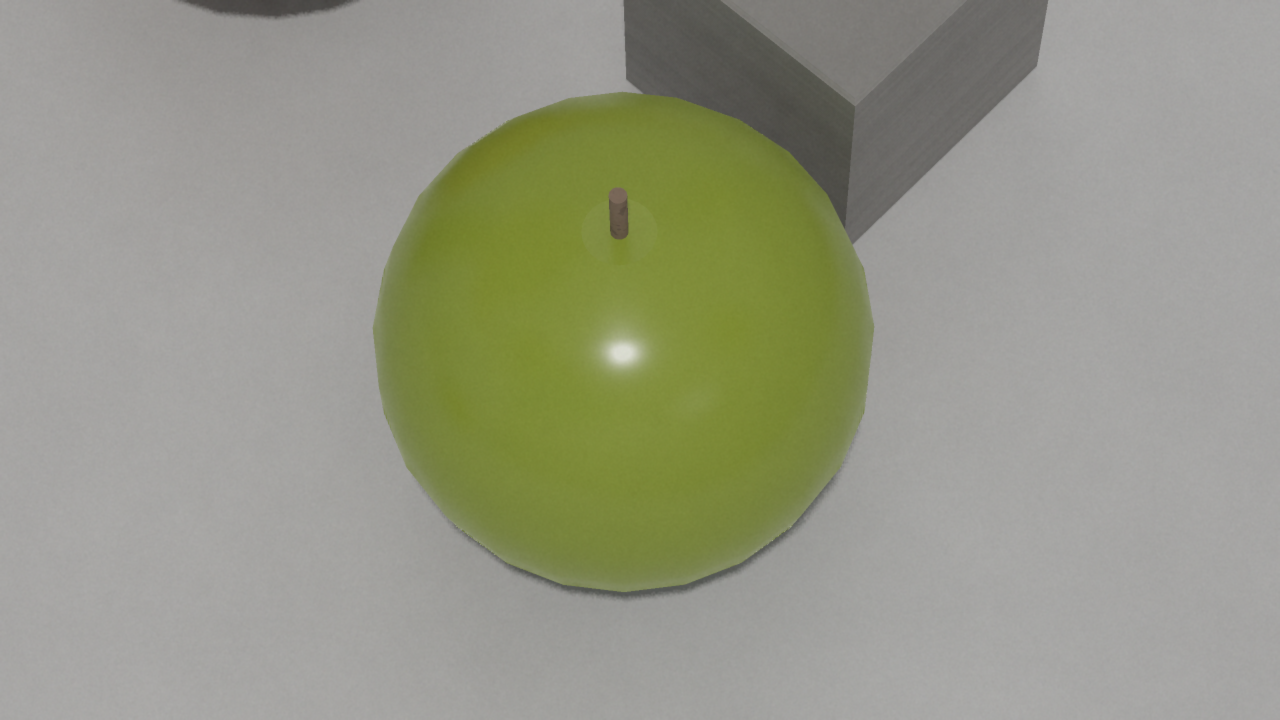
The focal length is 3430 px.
**Depth estimate for pixel (401,350), please. [centimeters] Leave out the unit.**
48.0

**what depth is pixel (546,20) at
[centimeters] Leave out the unit.**
56.2

**Along the viewing direction, how far away is pixel (529,451)? [centimeters] Leave out the unit.**
46.8

**Measure how far pixel (529,451) and pixel (546,20) are from each other. [centimeters] Leave out the unit.**
11.6

**Say the depth of pixel (717,435). [centimeters] Leave out the unit.**
46.7

**Depth estimate for pixel (13,159), please. [centimeters] Leave out the unit.**
55.1

**How far off is pixel (437,302) from whoever took this picture? [centimeters] Leave out the unit.**
47.4

